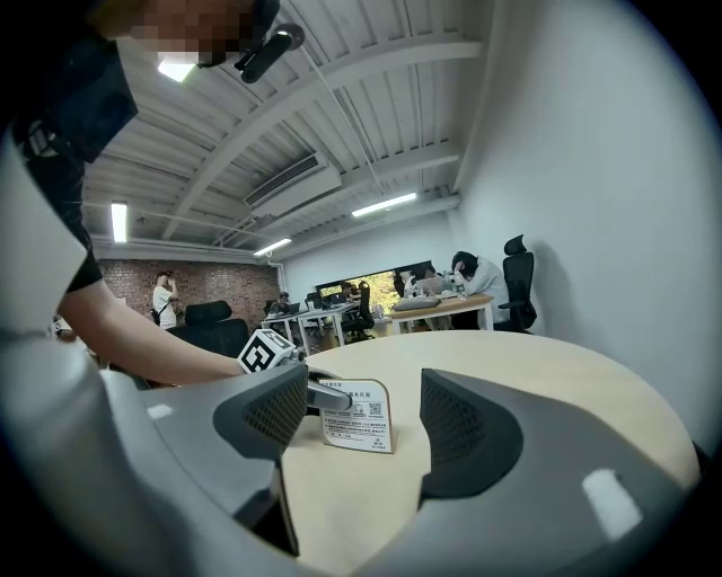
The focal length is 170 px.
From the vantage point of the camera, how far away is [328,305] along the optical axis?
9.534ft

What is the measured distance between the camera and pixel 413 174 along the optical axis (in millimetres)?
2728

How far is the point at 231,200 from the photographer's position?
2.25 m

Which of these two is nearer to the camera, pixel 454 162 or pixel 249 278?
pixel 454 162

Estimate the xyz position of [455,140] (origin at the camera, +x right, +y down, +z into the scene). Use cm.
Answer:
(130.8, -207.9, 180.9)

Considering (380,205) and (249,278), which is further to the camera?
(249,278)

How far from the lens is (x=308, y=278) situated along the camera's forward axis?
4853mm

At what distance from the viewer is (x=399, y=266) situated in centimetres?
408.4

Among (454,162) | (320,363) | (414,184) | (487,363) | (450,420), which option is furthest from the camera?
(414,184)

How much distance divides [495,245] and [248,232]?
165.78 inches

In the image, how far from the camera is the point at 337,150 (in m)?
1.95

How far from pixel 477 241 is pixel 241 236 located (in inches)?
187.66

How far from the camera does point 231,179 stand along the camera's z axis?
183.7cm

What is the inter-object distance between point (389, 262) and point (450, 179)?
2.26m

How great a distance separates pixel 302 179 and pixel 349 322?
2.21 m

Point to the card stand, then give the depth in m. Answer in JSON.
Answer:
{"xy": [359, 418], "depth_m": 0.211}

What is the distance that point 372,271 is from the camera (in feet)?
14.11

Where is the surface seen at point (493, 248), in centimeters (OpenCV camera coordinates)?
(186.6, -53.8, 207.0)
